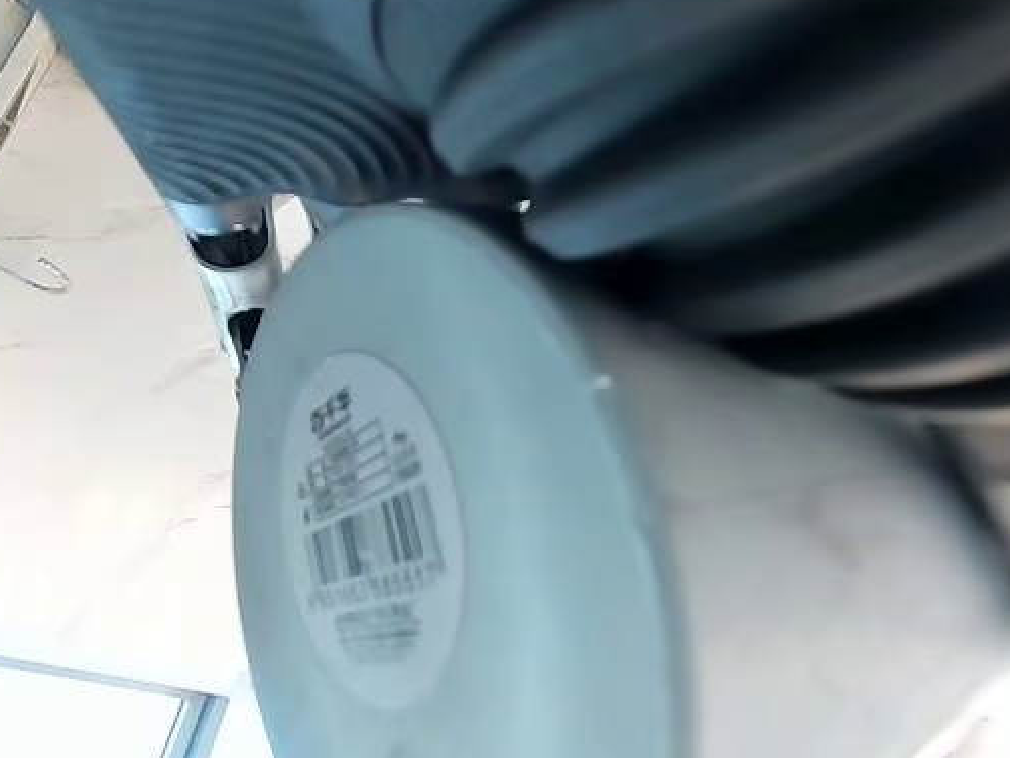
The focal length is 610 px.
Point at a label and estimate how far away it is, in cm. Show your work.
Location: (371, 517)
Endpoints: (353, 354), (392, 709)
Apparent size = √((392 − 353)² + (709 − 354)²) = 357 px
True size ≈ 4.5 cm
Distance = focal length × true size ÷ apparent size = 610 × 4.5 ÷ 357 = 7.7 cm
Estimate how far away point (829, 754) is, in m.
0.055
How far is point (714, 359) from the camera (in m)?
0.061
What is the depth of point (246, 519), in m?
0.104
